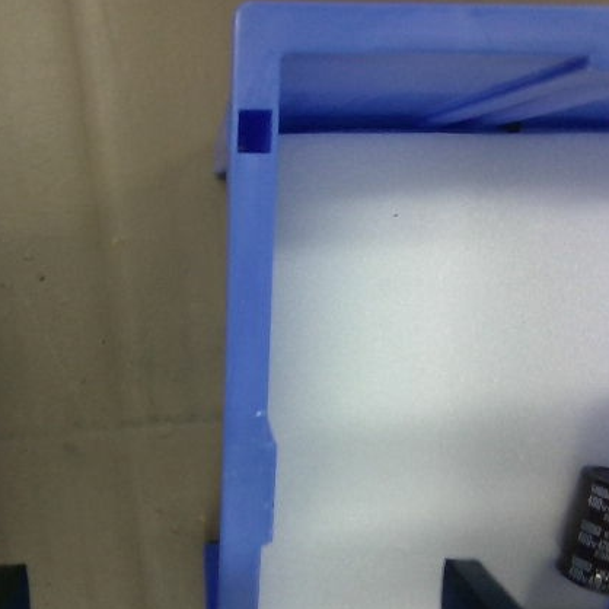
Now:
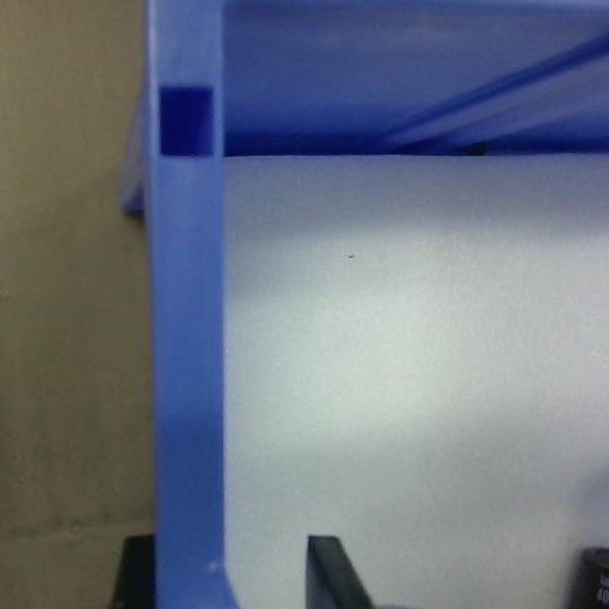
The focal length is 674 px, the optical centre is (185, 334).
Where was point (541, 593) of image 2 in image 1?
[546, 500]
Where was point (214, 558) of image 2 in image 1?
[268, 408]
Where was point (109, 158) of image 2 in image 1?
[207, 132]
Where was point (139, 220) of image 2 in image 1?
[228, 183]
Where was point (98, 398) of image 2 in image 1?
[190, 323]
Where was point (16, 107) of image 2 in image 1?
[136, 91]
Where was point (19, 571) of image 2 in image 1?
[125, 453]
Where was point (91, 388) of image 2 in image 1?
[185, 314]
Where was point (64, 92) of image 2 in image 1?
[174, 79]
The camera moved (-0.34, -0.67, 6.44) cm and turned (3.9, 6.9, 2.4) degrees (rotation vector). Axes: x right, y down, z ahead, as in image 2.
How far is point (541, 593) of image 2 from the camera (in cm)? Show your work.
Match in image 1: (546, 500)
Lens distortion: small
Without the rotation = (546, 500) rotated by (-3.9, -6.9, -2.4) degrees = (460, 526)
Parallax in x = 460 - 541 = -81 px
Pixels from centre = 460 - 185 = 275 px
Depth = (focal length · move right - pixels from centre · move ahead) / parallax = (674 · (-0.34) - 275 · 6.44) / (-81) = (-229.16 - 1771) / (-81) = -2000.16 / (-81) = 24.7 cm
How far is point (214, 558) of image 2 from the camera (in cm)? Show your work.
Match in image 1: (268, 408)
Lens distortion: small
Without the rotation = (268, 408) rotated by (-3.9, -6.9, -2.4) degrees = (191, 452)
Parallax in y = 452 - 558 = -106 px
Pixels from centre = 452 - 334 = 118 px
Depth = (focal length · move down - pixels from centre · move ahead) / parallax = (674 · (-0.67) - 118 · 6.44) / (-106) = (-451.58 - 759.92) / (-106) = -1211.5 / (-106) = 11.4 cm
